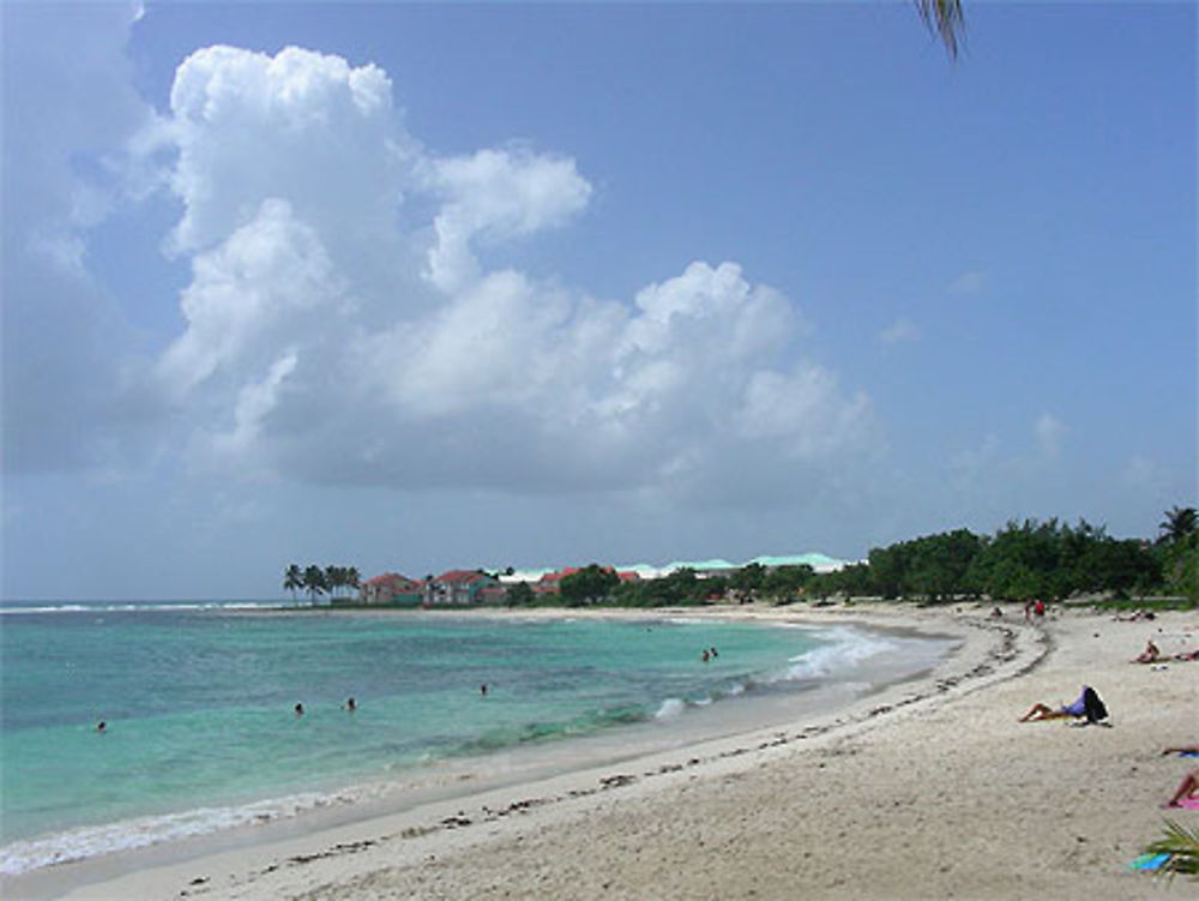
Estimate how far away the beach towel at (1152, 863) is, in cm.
670.7
